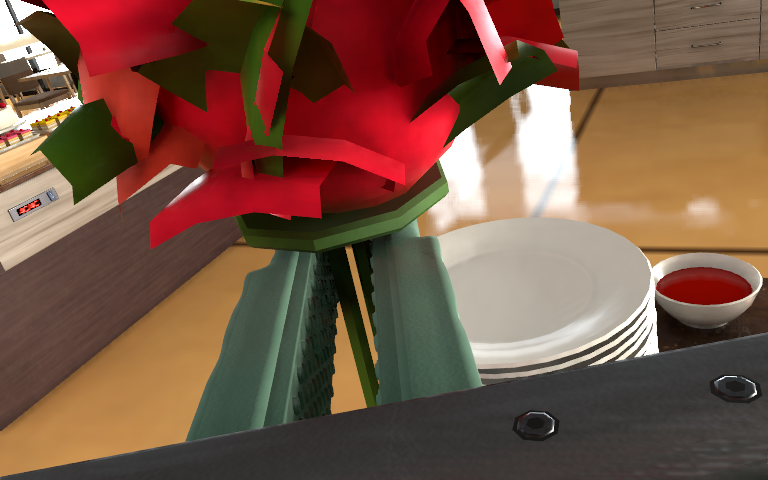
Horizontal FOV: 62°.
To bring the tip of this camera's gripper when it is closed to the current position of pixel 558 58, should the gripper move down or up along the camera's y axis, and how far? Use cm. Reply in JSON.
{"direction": "up", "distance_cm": 3.4}

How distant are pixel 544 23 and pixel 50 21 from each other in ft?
0.318

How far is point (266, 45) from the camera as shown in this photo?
0.298 ft

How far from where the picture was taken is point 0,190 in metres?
2.254

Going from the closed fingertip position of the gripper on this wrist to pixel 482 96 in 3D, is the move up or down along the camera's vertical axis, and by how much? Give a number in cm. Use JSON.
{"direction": "up", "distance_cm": 2.9}

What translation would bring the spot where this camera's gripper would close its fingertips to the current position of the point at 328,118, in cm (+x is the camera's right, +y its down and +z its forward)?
(-0.1, -2.2, -6.9)

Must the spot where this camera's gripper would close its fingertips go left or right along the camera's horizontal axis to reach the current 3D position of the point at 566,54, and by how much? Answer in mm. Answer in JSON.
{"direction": "right", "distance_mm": 43}

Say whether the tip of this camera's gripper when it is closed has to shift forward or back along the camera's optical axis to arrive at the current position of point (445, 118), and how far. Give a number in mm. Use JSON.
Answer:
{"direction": "back", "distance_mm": 55}

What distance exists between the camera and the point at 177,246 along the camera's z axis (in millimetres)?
3156

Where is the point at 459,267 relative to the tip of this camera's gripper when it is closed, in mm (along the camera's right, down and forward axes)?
(78, 25, 406)

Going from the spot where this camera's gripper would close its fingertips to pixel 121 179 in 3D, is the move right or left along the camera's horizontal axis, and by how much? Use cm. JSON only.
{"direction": "left", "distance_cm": 4.4}

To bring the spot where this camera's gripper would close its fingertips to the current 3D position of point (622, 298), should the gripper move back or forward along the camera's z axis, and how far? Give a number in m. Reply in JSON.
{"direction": "forward", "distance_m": 0.293}

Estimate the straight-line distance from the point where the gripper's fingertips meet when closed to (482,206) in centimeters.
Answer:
310.8

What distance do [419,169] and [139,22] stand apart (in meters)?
0.062

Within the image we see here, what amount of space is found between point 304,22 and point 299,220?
0.061 m

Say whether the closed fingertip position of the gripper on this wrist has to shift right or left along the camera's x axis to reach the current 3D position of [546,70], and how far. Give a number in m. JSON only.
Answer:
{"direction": "right", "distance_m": 0.039}

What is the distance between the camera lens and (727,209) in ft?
8.823

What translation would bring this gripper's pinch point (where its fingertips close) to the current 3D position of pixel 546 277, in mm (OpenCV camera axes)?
(146, 32, 358)

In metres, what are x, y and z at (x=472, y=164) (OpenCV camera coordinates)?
(0.523, -0.446, 3.810)

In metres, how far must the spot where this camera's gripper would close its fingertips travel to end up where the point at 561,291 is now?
0.370
